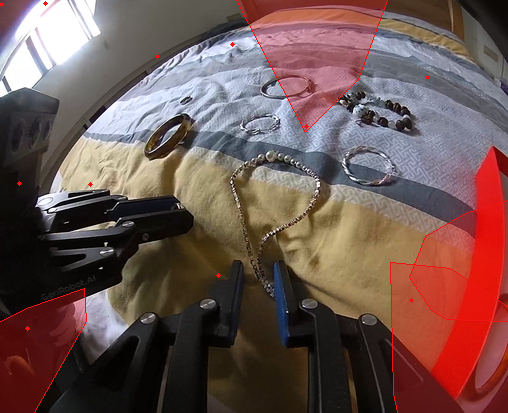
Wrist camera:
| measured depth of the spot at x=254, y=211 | 13 centimeters |
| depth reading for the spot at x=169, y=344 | 6 centimeters |
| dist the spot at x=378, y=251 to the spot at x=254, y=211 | 8 centimeters |
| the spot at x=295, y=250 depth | 11 centimeters |
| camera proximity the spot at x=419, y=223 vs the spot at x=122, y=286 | the spot at x=419, y=223 |
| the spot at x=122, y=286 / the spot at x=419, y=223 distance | 22 centimeters |
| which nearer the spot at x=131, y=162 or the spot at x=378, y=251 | the spot at x=378, y=251 |
